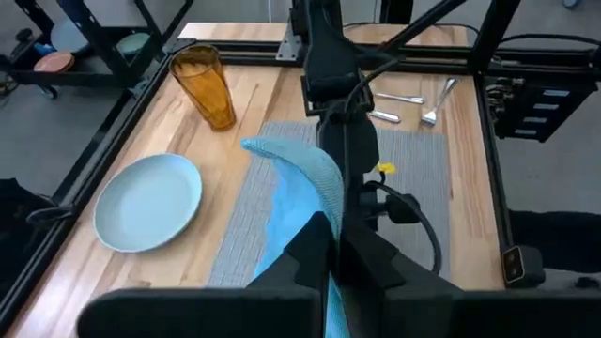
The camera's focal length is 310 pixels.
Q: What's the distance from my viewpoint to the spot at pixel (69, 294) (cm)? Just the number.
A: 48.3
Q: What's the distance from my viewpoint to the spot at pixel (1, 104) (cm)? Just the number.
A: 202.4
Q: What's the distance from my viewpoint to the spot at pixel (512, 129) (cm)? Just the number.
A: 66.4
